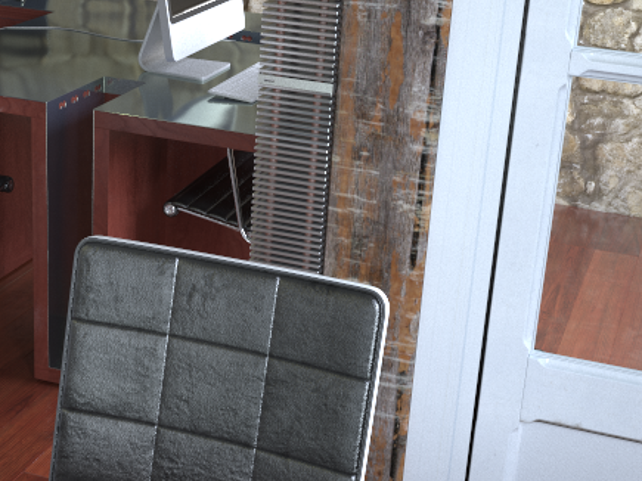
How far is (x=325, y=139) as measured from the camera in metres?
1.90

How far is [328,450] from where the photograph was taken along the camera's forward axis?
5.40 feet

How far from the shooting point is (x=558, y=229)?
186 cm

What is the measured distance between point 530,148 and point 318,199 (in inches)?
12.5

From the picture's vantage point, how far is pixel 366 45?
183 centimetres

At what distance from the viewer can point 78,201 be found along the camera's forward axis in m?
3.27

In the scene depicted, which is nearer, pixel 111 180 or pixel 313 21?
pixel 313 21

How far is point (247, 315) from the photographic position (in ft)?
5.48

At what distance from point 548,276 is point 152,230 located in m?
1.65

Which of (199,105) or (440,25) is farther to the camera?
(199,105)

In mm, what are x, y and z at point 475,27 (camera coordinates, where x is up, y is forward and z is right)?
(289, 1786, 209)

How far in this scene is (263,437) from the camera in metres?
1.68

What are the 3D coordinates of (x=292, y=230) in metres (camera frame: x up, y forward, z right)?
(0.01, 1.96, -0.04)

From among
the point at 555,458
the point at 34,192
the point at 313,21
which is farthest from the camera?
the point at 34,192

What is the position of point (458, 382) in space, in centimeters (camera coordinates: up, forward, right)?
(-21, 196, 20)

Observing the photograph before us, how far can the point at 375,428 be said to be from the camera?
6.64ft

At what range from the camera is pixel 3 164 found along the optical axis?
378 cm

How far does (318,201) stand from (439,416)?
0.38 m

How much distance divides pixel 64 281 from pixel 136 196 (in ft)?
0.95

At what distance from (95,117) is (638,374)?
5.08ft

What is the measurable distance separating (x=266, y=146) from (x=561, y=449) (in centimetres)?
63

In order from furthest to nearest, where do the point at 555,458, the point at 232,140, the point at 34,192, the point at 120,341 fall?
the point at 34,192, the point at 232,140, the point at 555,458, the point at 120,341
